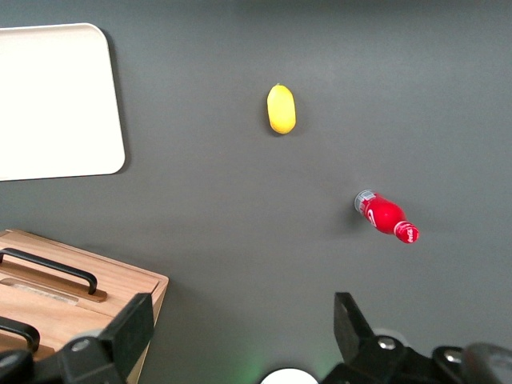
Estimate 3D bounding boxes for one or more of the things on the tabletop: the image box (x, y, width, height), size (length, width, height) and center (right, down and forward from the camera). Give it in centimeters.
- red bottle: [354, 190, 65, 53], [4.1, 4.0, 18.3], [20.4, 3.2, 51.0] cm
- yellow mango: [267, 84, 29, 50], [8.2, 4.5, 4.5], [4.4, -14.5, 54.2] cm

